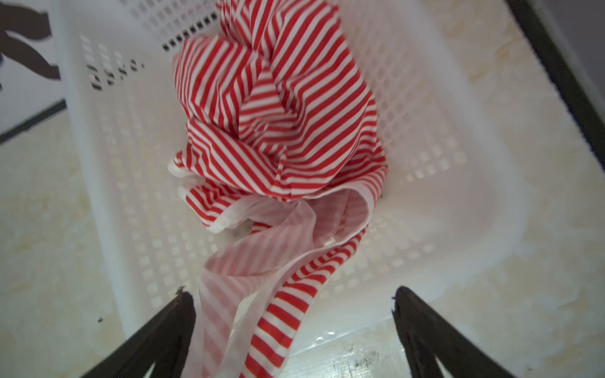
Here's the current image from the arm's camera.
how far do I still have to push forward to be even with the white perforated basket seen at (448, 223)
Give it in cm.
5.2

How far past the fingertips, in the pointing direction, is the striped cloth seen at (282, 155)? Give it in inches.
4.8

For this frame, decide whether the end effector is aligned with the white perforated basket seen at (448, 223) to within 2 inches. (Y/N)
N.

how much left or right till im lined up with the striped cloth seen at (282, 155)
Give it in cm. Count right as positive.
-1.4

